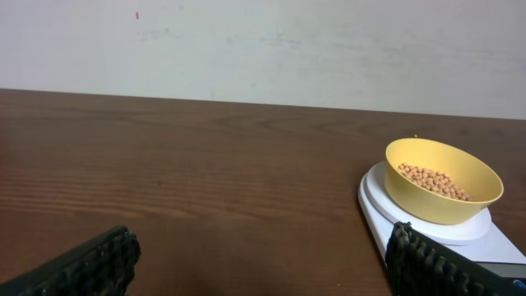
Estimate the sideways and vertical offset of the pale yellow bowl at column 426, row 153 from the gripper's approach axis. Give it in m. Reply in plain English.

The sideways and vertical offset from the gripper's axis to the pale yellow bowl at column 426, row 153 is 0.213 meters right and 0.087 meters down.

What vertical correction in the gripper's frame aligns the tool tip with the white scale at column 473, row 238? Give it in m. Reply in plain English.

The gripper's vertical error to the white scale at column 473, row 238, expressed in its own frame, is 0.132 meters down.

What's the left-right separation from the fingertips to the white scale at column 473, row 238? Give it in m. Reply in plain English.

Relative to the jaws, the side-to-side position of the white scale at column 473, row 238 is 0.217 meters right.

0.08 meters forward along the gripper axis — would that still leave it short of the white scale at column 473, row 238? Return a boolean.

True

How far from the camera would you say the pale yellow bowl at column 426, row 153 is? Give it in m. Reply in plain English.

From the lens, the pale yellow bowl at column 426, row 153 is about 0.349 meters away.

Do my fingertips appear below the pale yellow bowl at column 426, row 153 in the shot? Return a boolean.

True.

